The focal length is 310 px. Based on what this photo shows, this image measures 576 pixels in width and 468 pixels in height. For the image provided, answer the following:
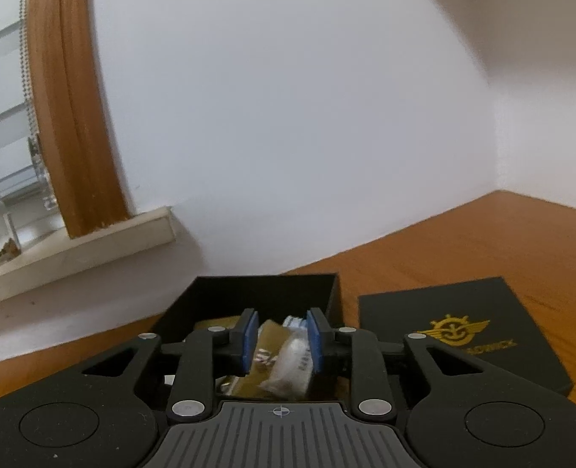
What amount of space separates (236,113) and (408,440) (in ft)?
1.042

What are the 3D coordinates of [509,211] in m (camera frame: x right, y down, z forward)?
(0.344, -0.036, 0.408)

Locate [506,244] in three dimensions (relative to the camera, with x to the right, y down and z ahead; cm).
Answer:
(26.7, 1.1, 32.4)

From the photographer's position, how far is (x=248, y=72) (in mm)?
301

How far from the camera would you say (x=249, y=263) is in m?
0.360

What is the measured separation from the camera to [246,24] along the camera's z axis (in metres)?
0.284

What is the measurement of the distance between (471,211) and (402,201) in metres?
0.129

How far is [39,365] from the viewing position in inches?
10.04

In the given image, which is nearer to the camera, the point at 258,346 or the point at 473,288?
the point at 258,346

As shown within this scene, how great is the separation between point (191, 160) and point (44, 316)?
25.1cm

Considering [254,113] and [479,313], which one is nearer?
[479,313]

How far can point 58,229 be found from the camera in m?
0.336

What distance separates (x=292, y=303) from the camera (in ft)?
0.843

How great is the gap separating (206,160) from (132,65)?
0.129m

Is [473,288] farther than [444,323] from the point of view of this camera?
Yes

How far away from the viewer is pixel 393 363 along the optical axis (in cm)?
8.4

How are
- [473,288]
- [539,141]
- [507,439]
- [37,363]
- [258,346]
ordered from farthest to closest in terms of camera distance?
[539,141] → [37,363] → [473,288] → [258,346] → [507,439]

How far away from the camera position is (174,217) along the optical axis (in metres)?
0.314

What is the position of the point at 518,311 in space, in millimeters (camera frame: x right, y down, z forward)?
(165, 54, 180)

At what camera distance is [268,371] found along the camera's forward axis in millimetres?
169

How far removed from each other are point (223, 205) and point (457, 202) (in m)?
0.371

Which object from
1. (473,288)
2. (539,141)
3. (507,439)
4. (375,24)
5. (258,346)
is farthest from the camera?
(539,141)

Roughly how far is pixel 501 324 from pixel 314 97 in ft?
0.957
